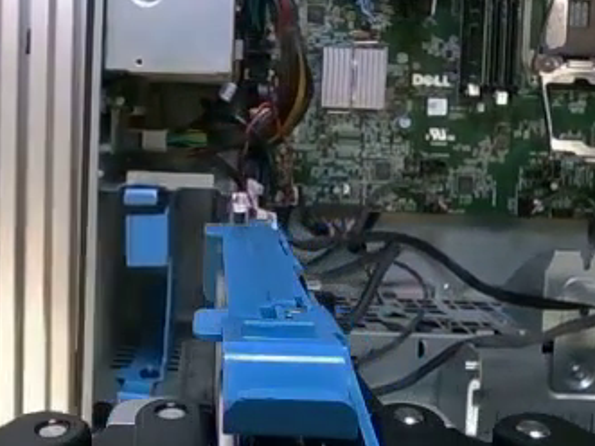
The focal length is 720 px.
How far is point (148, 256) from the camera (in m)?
0.365
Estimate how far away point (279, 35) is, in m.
0.431
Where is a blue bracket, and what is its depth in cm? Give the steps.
Pixel: (288, 369)
Endpoints: (221, 404), (357, 378)
Size in pixels = sqrt((357 - 221)^2 + (404 - 378)^2) = 138 px
Physical size: about 2.1 cm
Depth = focal length * physical size / size in pixels = 720 * 2.1 / 138 = 11.0 cm
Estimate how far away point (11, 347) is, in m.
0.533
